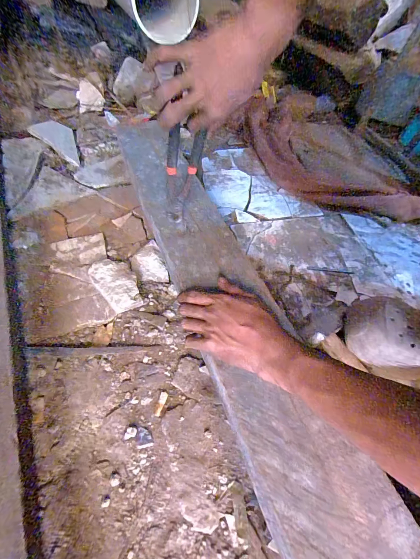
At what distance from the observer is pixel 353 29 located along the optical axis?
0.837 metres

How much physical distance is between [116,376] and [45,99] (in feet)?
3.116

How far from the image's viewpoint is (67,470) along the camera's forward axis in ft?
1.085

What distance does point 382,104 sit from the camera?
2.943 feet

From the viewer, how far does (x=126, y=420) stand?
1.211 feet

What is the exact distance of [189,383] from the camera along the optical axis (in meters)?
0.399

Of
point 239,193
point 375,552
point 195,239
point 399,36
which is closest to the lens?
point 375,552

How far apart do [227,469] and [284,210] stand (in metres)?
0.517

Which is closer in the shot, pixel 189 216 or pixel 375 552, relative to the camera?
pixel 375 552

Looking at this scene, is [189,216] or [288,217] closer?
[189,216]

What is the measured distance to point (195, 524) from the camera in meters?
0.313

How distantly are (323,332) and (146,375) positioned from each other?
0.881 feet

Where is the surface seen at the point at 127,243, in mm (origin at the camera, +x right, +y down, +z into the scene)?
(-166, -73, 561)

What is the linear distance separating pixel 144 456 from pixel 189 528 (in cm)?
9.0

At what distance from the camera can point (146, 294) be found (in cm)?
49.5

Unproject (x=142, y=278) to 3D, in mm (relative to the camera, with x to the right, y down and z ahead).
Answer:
(-126, -2, 517)

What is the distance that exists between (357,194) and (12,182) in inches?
30.39

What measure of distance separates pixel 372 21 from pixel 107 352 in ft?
3.810

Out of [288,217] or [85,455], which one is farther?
[288,217]

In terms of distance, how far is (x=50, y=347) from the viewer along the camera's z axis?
0.421 m

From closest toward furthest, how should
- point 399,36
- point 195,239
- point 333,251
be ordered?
point 195,239
point 333,251
point 399,36

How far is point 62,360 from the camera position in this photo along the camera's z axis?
16.14 inches

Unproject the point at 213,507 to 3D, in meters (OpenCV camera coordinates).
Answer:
(0.004, 0.262, 0.320)
